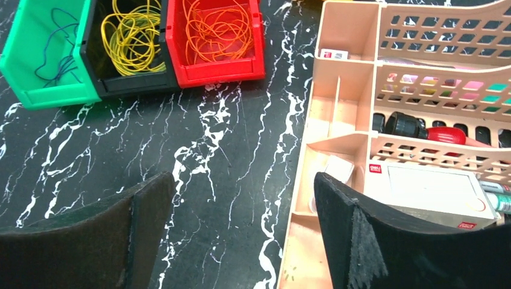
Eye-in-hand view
**Question:** Which way is the black plastic bin seen at (114, 85), left or right of the gripper jaws?
(A) left
(B) right
**Answer:** A

**Question:** Quick one: fingertip distance to the peach tray seen at (457, 105)?
(A) 137 mm
(B) 296 mm
**Answer:** B

**Question:** If the end effector travels 330 mm straight along where it's pointed, does it stop short of the black plastic bin seen at (114, 85)?
(A) No
(B) Yes
**Answer:** A

